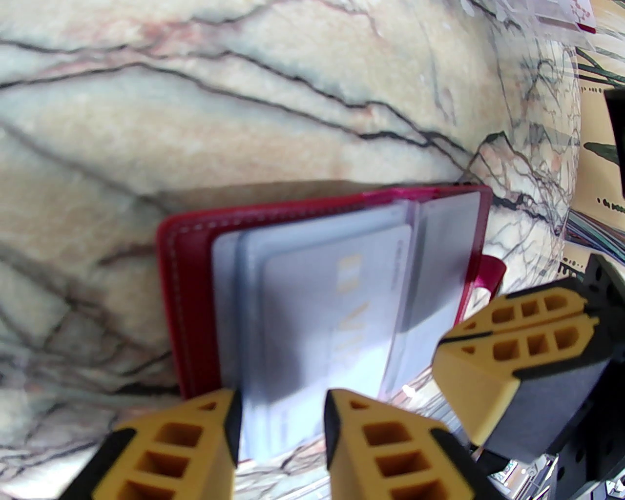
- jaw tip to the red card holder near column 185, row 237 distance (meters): 0.055
